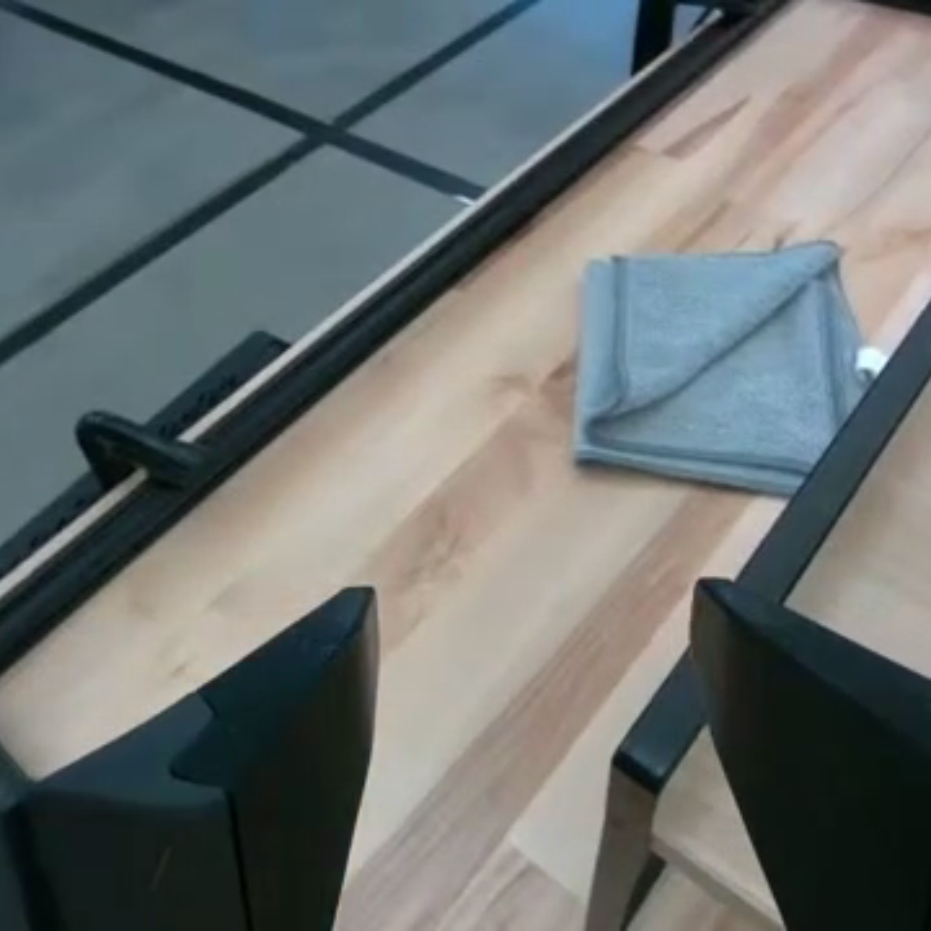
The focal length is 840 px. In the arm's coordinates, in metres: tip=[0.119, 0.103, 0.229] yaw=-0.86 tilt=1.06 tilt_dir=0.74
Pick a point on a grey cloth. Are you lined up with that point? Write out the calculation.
Grey cloth: at (717, 340)
Going straight down, the gripper lands: below the image
Gap right in the image ~ 0.122 m
Gap up in the image ~ 0.298 m
Image right, in the arm's axes = (cos(yaw), sin(yaw)) = (cos(-0.86), sin(-0.86)) = (0.652, -0.758)
Image up, in the arm's axes = (-sin(yaw), cos(yaw)) = (0.758, 0.652)
Move = gap right * image right + gap up * image up = 0.122 * (0.652, -0.758) + 0.298 * (0.758, 0.652) = (0.305, 0.102) m
New position = tip + move = (0.119, 0.103) + (0.305, 0.102) = (0.424, 0.205) m
Length of the move = sqrt(0.305**2 + 0.102**2) = 0.322 m
Lined up (within 0.02 m)? 0.322 >= 0.02, so no
